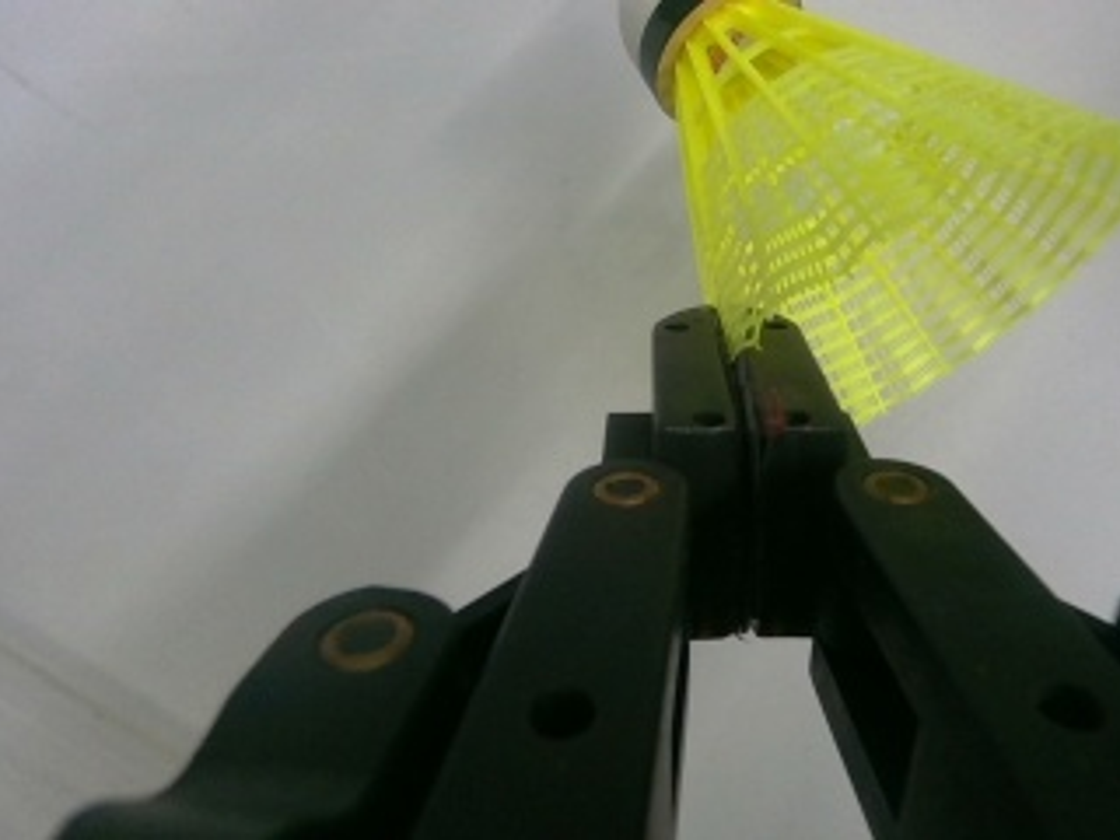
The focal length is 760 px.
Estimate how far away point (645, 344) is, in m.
0.16
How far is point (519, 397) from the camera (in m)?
0.16
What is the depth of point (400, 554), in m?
0.15
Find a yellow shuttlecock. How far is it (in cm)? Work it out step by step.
Pixel: (883, 211)
Opposite edges: (798, 325), (902, 47)
Size in pixels = sqrt((902 - 798)**2 + (325 - 47)**2) = 297 px
True size ~ 4.0 cm
Depth = focal length * true size / size in pixels = 760 * 4.0 / 297 = 10.2 cm
